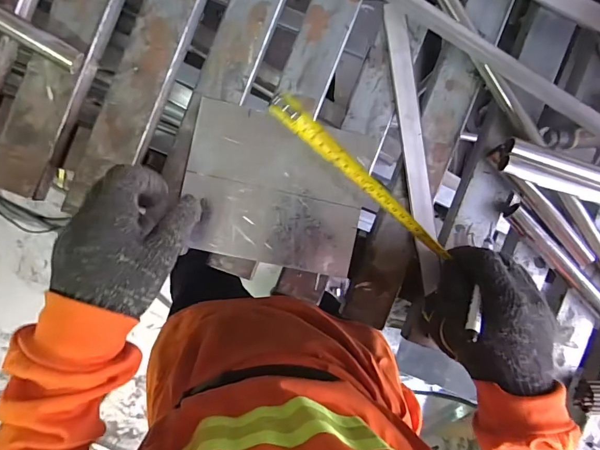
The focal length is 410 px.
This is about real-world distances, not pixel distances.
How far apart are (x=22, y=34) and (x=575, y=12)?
1.830 ft

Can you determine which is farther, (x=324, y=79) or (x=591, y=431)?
(x=591, y=431)

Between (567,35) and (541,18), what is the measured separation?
3.5 cm

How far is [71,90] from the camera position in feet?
1.375

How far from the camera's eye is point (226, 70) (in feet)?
1.384

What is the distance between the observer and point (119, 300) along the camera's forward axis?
315mm

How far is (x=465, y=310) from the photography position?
0.355 meters

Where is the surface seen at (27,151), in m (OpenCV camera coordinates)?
(-0.265, -0.072, 0.414)

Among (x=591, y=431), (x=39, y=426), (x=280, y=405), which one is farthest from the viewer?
(x=591, y=431)

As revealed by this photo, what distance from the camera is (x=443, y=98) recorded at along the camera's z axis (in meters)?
0.435

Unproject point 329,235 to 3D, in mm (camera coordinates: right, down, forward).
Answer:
(32, 11, 438)

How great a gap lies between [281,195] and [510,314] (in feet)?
0.796

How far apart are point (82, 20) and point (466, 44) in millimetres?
387

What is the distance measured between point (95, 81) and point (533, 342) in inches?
19.40

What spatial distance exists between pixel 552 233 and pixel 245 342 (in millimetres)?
370

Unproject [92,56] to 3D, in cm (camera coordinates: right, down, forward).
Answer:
(-20.7, -16.9, 42.2)

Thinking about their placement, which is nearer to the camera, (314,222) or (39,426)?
(39,426)

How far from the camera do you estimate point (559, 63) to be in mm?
446

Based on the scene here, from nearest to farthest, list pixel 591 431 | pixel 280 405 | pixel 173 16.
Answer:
pixel 280 405
pixel 173 16
pixel 591 431

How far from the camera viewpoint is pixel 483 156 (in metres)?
0.444

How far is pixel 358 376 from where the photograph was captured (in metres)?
0.458

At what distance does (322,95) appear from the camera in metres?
0.429

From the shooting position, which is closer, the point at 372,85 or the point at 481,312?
the point at 481,312
